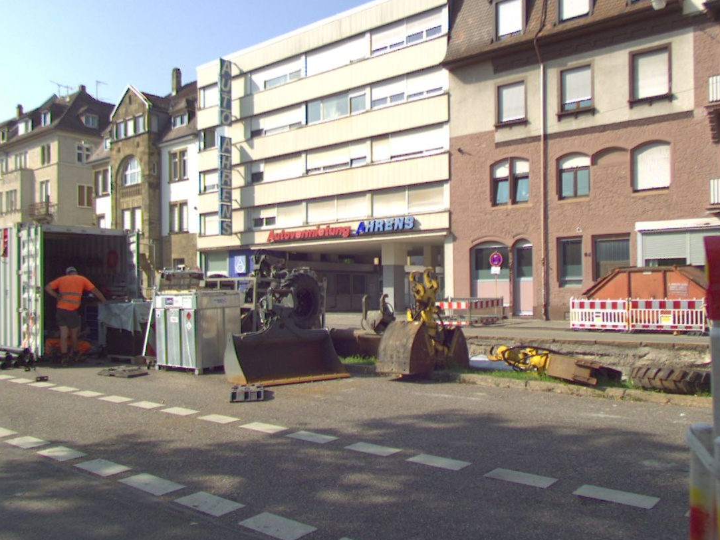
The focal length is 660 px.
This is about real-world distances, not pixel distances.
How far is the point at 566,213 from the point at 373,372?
20426 mm

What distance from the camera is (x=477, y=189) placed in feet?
101

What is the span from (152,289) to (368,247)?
26673mm

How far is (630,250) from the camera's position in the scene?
26.7m

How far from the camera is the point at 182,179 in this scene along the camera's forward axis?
46.1 metres

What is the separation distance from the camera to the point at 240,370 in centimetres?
928

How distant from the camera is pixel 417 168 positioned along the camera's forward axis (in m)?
33.0

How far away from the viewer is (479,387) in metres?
8.64

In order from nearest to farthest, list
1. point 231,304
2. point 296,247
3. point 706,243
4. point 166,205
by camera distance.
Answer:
1. point 231,304
2. point 706,243
3. point 296,247
4. point 166,205

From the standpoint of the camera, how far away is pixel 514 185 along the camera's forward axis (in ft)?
98.6

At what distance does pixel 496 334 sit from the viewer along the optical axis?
21360mm

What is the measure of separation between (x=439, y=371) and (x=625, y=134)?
20.9 m

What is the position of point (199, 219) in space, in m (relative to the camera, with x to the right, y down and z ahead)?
(-10.84, -3.33, 44.41)

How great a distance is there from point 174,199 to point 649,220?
3150cm

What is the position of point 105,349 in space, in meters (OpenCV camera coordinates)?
(-5.14, 1.56, 13.19)

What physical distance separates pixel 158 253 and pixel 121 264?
139 inches

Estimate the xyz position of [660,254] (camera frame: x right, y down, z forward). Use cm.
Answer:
(1151, -57, 2585)

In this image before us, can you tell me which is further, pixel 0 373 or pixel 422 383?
pixel 0 373

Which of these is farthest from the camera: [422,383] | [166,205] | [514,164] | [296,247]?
[166,205]

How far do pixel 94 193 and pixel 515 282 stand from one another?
37517mm

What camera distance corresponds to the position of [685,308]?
20.7 meters

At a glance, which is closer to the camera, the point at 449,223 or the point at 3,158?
the point at 449,223

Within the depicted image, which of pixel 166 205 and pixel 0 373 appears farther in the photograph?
pixel 166 205
